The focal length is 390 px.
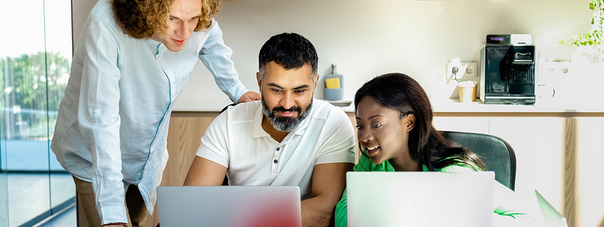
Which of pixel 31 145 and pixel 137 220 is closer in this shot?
pixel 137 220

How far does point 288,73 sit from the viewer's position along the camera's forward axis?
119 cm

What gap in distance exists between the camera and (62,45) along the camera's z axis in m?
2.44

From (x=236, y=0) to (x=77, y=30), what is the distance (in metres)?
0.96

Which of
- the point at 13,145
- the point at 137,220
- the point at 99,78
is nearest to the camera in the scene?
the point at 99,78

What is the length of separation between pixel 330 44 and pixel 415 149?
1.60m

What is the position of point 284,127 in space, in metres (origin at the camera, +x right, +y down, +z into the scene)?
(-0.06, 0.05, 1.24)

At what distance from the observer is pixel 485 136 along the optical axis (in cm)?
121

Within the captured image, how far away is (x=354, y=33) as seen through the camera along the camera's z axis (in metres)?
2.62

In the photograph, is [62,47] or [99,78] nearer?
[99,78]

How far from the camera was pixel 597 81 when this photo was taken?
239cm

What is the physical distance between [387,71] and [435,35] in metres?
0.39

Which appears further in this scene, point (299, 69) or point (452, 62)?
point (452, 62)

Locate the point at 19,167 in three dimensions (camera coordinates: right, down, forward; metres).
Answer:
(-1.69, 0.32, 2.31)

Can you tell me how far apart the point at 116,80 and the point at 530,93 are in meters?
2.17

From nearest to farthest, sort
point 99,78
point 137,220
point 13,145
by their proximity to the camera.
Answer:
point 99,78 < point 137,220 < point 13,145

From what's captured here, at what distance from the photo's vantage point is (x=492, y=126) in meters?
2.06

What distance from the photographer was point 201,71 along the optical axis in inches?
106

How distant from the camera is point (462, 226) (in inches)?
26.7

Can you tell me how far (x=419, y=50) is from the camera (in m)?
2.60

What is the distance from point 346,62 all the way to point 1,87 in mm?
2041

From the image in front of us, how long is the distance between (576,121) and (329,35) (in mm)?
1501

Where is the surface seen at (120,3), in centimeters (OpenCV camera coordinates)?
(-55, -33, 117)
